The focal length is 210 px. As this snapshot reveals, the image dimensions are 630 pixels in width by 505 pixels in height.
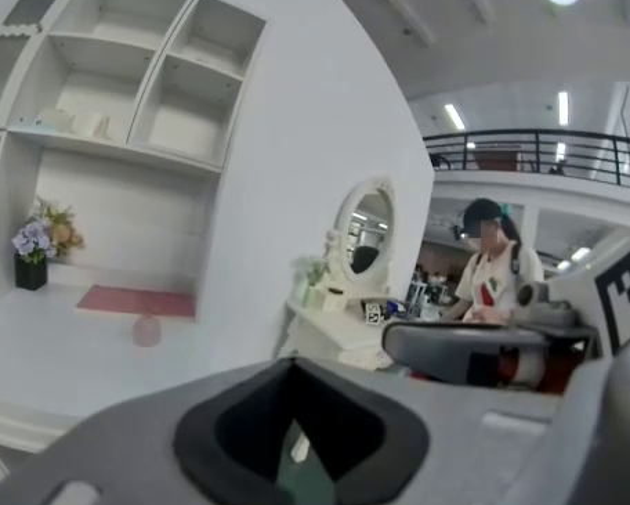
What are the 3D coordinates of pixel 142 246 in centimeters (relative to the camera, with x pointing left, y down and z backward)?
(66.4, -2.5, -64.7)

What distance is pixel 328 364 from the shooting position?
105mm

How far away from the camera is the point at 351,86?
1102 millimetres

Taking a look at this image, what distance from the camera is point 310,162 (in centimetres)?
103.4

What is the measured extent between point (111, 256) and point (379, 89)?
72.20 inches

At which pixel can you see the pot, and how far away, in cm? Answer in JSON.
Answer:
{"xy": [148, 331], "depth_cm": 43.1}

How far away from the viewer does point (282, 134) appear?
2.971 ft

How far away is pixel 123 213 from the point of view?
22.84 inches

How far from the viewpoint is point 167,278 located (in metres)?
0.719

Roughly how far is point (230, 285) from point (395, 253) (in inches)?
53.44

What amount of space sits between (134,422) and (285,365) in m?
0.076

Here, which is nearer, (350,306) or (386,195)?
(350,306)

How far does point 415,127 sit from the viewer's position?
1599 millimetres

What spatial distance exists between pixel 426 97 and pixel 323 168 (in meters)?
4.492

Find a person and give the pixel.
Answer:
[493,277]

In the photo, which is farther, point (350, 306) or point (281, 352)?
point (350, 306)

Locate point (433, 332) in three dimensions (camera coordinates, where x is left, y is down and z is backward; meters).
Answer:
(-0.072, 0.048, -0.116)

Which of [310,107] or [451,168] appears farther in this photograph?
[451,168]

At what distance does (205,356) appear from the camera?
0.496 metres
